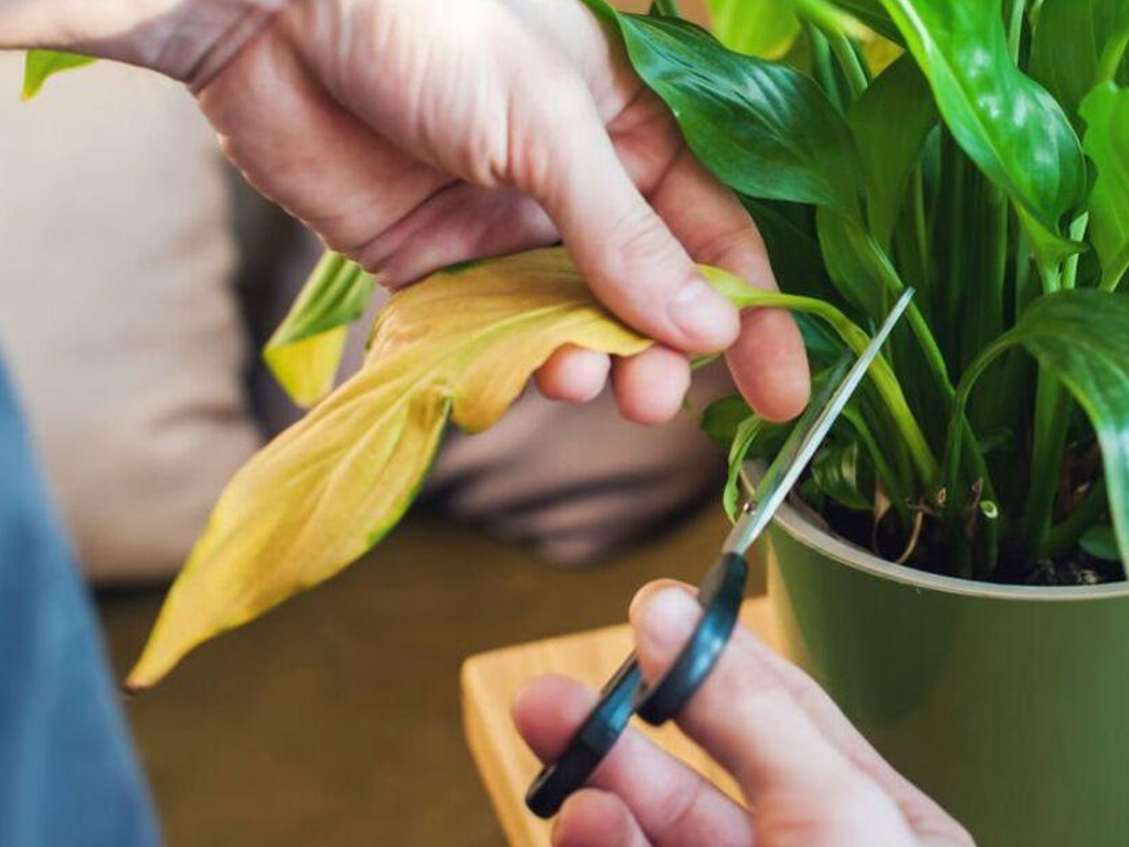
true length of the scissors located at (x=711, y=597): 15.9 centimeters.
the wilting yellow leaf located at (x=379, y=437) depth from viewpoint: 64.4 centimeters.
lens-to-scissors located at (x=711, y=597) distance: 65.9 centimeters.
